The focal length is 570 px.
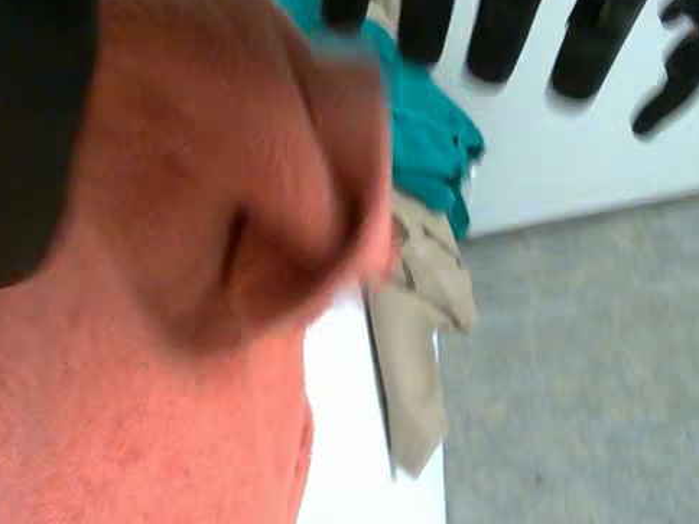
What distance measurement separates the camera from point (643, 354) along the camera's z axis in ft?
2.168

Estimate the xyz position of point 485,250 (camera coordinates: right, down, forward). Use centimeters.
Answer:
(20.1, -1.8, 84.8)

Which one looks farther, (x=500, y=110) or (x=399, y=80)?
(x=500, y=110)

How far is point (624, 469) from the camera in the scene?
1.937ft

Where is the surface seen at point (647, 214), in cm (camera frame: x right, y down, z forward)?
(40.7, -6.5, 78.6)

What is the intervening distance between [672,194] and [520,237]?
0.667 feet

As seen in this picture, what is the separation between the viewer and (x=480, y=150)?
63.4cm

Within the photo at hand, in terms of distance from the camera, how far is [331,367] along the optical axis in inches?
14.06

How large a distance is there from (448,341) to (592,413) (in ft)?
0.646

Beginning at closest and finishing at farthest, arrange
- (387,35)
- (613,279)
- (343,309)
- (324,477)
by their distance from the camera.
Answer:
(324,477)
(343,309)
(387,35)
(613,279)

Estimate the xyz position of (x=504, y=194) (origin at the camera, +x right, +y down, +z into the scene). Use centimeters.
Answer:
(22.0, -9.7, 81.3)

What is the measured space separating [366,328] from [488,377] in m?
0.325

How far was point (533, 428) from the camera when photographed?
0.650 meters

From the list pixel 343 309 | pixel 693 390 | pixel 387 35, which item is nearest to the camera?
pixel 343 309

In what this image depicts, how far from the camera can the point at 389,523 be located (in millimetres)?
411

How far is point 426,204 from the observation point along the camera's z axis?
19.94 inches

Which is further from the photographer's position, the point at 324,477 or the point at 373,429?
the point at 373,429

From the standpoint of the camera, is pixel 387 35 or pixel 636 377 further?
pixel 636 377

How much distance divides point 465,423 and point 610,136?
41.7 cm

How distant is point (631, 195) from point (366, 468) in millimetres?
592

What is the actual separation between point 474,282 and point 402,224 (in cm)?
39.2

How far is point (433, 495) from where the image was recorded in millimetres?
576

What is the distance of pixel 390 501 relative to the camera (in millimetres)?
425
